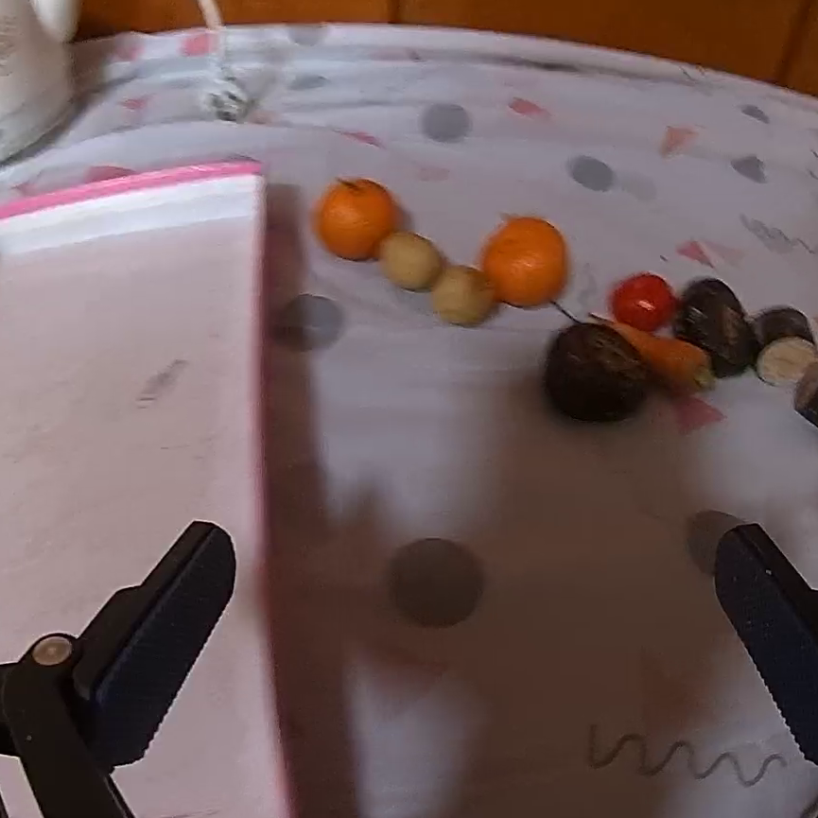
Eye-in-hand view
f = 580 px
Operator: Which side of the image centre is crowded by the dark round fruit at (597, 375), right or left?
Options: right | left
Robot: right
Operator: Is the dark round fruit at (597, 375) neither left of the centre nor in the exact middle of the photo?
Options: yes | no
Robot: yes
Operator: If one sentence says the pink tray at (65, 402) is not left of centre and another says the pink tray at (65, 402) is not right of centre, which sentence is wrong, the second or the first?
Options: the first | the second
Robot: the first
